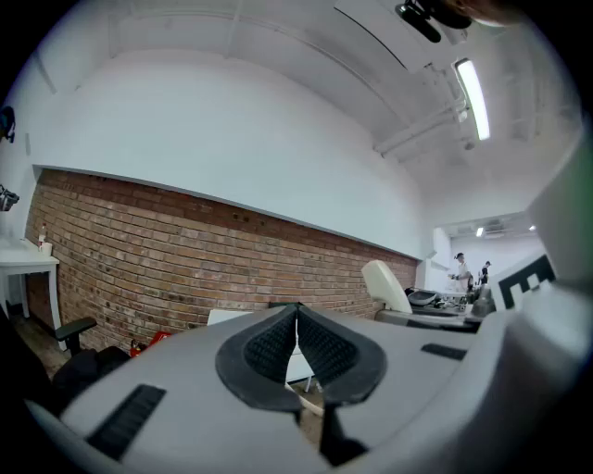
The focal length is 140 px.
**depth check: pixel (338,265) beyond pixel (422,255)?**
No.

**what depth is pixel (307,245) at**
Approximately 1.14 metres.

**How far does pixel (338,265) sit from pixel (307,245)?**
About 0.39 metres apart.

